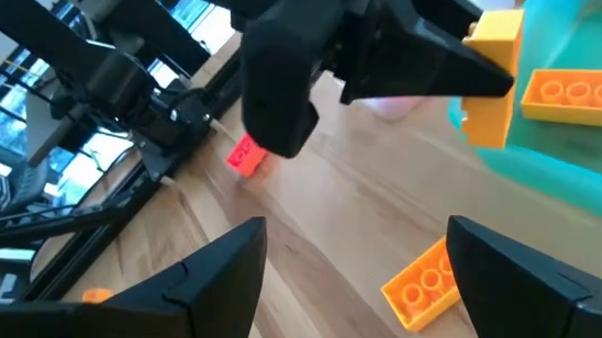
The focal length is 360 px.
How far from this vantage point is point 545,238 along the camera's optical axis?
220mm

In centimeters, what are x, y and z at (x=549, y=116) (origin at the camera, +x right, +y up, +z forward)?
(18.4, 3.9, 25.0)

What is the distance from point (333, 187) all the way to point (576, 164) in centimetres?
19.8

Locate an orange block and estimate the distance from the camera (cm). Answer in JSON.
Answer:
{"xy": [424, 288], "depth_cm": 22.9}

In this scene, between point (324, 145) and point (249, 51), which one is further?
point (324, 145)

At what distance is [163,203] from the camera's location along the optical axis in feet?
1.698

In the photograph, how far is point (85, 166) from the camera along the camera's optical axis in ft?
8.974

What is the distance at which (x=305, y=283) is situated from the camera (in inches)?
12.24

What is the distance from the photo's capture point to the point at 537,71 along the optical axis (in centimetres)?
25.4

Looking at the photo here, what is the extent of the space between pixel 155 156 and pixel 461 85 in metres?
0.475

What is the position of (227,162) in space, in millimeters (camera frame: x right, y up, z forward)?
(-86, 7, 434)

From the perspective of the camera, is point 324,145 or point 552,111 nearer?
point 552,111

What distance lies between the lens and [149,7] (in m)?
0.808

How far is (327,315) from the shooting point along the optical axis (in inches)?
11.18

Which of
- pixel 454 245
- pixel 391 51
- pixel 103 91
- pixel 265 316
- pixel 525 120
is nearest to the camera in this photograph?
pixel 454 245

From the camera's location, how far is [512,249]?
7.8cm

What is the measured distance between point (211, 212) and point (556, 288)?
411 millimetres

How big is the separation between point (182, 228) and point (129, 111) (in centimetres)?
16.2
